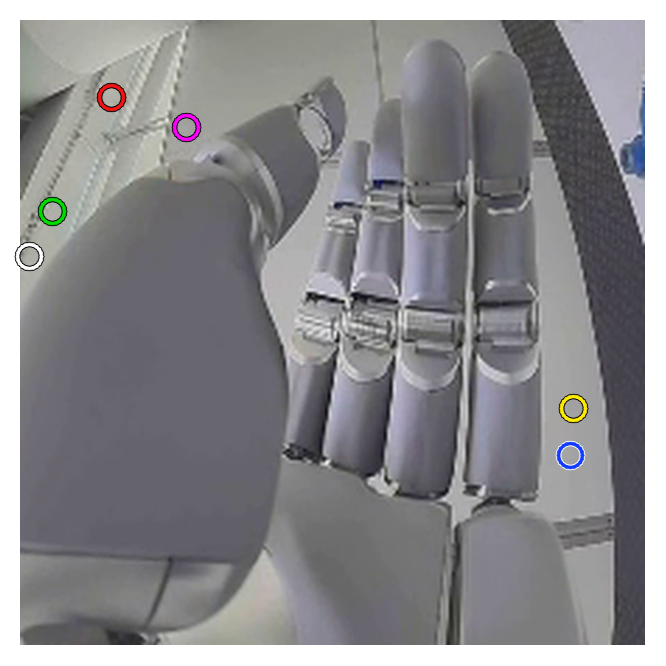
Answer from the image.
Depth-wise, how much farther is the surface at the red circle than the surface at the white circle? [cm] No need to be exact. 30cm
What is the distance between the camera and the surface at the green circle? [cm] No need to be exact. 115cm
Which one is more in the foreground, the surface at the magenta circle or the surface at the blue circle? The surface at the blue circle
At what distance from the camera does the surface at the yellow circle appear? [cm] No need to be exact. 82cm
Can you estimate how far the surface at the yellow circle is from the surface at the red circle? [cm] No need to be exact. 191cm
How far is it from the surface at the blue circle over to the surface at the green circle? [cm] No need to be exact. 173cm
